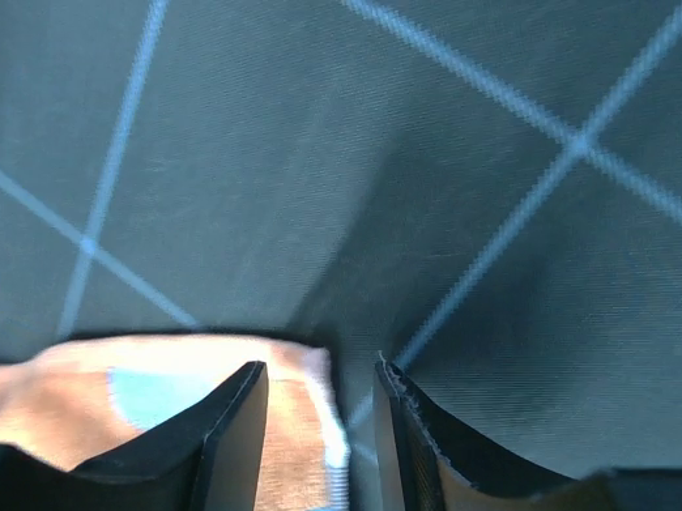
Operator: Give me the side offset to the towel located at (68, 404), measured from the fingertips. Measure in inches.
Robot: left 3.5
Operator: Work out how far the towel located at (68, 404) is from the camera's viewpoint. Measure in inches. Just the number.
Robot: 7.1
